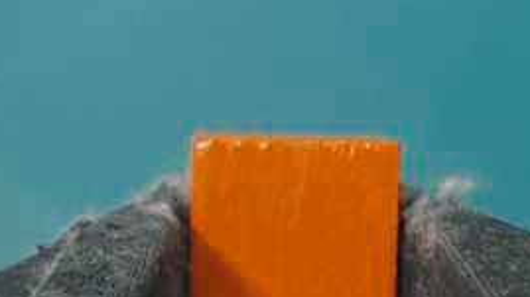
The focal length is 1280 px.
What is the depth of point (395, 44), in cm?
33.5
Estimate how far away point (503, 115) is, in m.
0.335
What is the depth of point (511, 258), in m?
0.123
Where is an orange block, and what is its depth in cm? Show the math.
Pixel: (294, 213)
Endpoints: (191, 239), (397, 245)
Span in the image = √((397 - 191)² + (245 - 239)²) = 206 px
Physical span ≈ 2.2 cm
Distance = focal length × physical span / span in the image = 1280 × 2.2 / 206 = 13.7 cm
